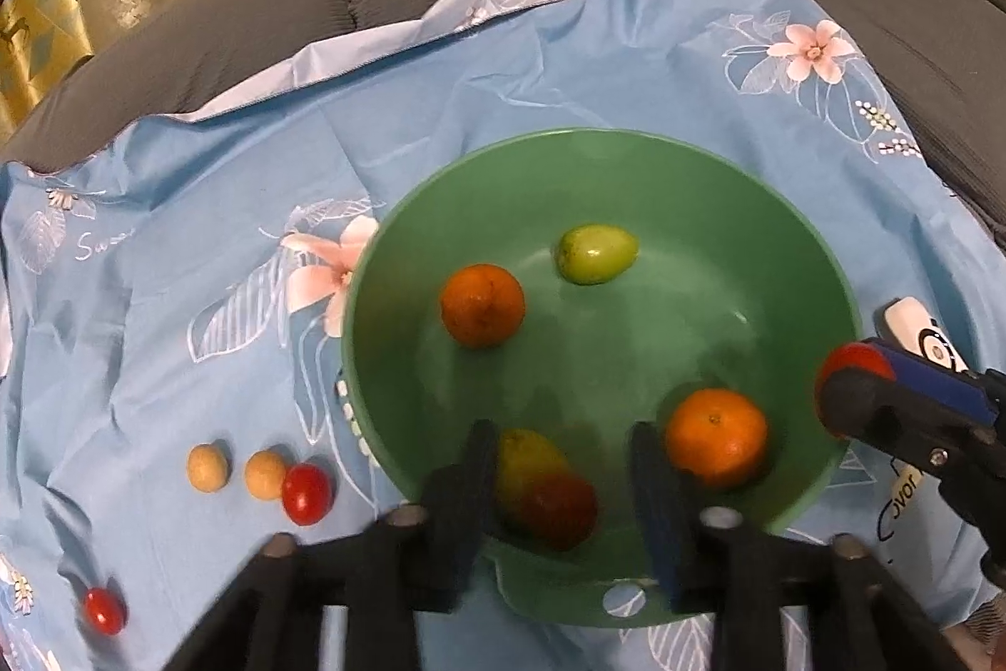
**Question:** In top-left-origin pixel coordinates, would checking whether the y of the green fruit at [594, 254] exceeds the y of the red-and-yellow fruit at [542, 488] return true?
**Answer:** No

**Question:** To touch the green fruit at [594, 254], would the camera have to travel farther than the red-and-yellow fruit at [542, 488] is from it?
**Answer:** Yes

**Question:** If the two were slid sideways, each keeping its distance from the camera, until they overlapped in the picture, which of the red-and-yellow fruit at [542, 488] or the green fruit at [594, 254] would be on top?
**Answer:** The red-and-yellow fruit

